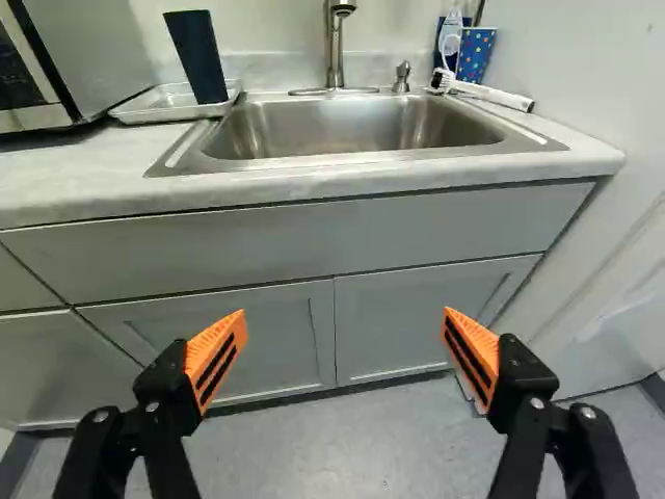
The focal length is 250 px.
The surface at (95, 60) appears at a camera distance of 37.7 cm.
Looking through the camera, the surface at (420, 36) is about 69.4 cm away.
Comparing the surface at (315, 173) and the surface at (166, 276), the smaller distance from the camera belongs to the surface at (315, 173).
